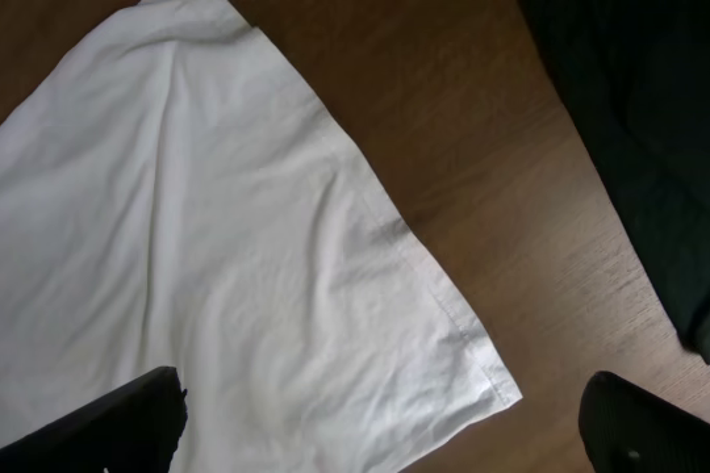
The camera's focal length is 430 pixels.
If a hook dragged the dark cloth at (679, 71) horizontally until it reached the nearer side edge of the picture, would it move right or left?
right
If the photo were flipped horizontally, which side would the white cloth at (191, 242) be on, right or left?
right
